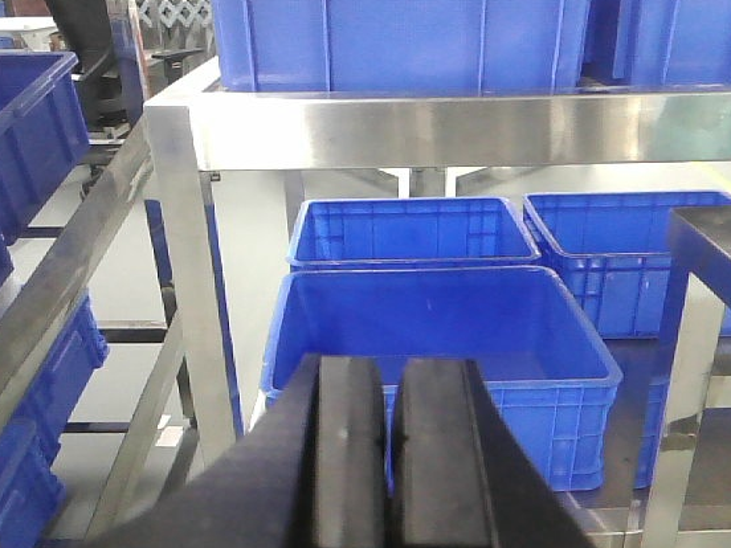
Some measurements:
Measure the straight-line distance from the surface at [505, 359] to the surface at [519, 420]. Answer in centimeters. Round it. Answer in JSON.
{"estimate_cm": 27}
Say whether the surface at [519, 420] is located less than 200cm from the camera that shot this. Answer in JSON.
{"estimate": true}
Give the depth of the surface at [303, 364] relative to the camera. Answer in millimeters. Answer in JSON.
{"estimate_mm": 114}
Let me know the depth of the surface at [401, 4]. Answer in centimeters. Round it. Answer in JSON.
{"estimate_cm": 56}
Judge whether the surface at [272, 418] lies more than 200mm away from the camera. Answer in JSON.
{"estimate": false}
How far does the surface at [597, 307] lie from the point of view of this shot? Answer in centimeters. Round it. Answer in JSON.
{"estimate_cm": 115}
